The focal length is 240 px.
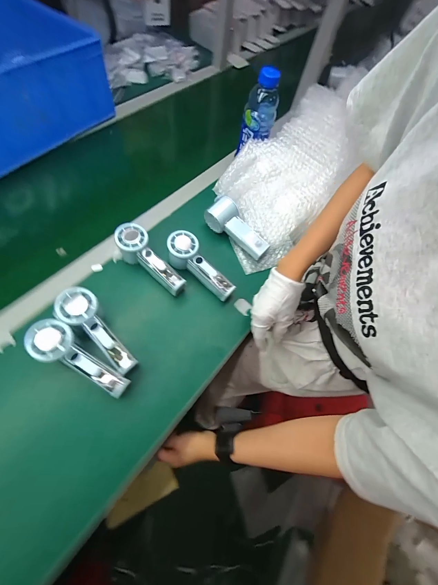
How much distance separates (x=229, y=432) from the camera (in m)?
0.42

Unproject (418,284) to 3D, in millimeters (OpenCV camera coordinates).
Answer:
(159, -7, 195)

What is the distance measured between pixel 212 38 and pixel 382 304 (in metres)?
1.24

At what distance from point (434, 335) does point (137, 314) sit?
40.7 cm

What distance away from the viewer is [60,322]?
36.6 centimetres

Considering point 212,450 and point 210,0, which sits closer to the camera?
point 212,450

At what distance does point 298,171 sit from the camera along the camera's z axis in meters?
0.55

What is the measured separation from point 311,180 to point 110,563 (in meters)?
1.28

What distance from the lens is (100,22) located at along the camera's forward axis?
0.77 meters

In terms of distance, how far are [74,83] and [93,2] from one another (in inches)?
15.75

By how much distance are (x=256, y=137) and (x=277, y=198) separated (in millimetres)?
155

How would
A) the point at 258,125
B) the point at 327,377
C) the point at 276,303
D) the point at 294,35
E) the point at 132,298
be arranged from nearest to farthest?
1. the point at 276,303
2. the point at 327,377
3. the point at 132,298
4. the point at 258,125
5. the point at 294,35

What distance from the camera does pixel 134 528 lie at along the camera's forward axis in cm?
86.4

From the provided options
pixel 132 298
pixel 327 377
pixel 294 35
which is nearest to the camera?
pixel 327 377

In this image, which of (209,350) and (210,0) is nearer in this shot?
(209,350)

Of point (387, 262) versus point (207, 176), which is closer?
point (387, 262)

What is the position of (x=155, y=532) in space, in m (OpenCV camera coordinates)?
(-0.229, 0.862, 0.879)

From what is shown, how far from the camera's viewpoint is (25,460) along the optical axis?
0.40 metres

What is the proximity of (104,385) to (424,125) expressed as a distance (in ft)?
1.50

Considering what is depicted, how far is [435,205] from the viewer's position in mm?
183

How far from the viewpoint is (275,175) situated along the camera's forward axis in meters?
0.55

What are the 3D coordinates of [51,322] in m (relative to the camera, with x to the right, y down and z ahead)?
(-0.247, 0.044, 0.360)

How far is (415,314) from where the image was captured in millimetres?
192
